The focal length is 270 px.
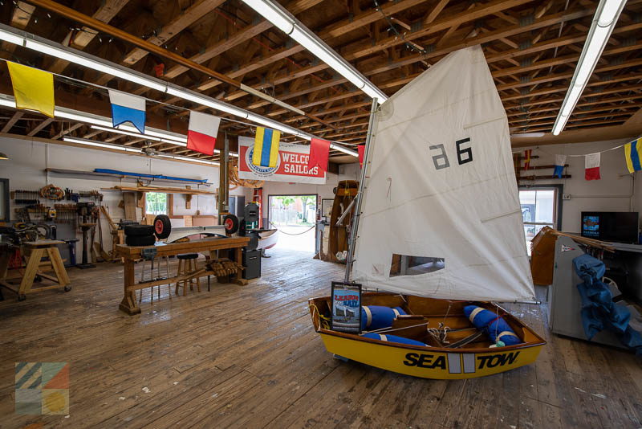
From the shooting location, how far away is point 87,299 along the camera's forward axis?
4.60 metres

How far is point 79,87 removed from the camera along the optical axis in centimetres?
460

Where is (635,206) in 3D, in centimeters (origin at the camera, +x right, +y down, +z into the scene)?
(755, -18, 651)

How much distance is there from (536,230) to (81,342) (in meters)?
10.6

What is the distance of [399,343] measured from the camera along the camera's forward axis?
7.36 feet

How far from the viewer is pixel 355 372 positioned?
261 cm

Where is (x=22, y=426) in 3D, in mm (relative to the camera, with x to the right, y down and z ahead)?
(-2089, 1487, 1901)

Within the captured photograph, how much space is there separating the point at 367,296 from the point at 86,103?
229 inches

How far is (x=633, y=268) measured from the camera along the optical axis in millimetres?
5156

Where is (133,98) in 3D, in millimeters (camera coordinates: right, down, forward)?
(-2749, -1701, 3980)

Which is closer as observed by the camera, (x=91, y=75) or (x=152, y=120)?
(x=91, y=75)

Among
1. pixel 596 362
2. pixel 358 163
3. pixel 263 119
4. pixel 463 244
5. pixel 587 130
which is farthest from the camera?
pixel 358 163

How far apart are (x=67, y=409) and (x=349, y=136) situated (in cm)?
751

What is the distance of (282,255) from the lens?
927 centimetres

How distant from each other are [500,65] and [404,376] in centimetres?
434

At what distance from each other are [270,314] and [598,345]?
13.4 ft

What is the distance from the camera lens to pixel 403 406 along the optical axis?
215cm

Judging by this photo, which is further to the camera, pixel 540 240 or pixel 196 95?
pixel 540 240

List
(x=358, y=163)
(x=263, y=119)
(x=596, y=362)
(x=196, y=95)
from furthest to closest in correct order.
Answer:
(x=358, y=163), (x=263, y=119), (x=196, y=95), (x=596, y=362)

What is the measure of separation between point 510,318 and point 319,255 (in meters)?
6.17

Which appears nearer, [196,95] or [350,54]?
[350,54]

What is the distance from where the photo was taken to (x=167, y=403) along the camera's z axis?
7.08 feet

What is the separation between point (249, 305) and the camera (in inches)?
173
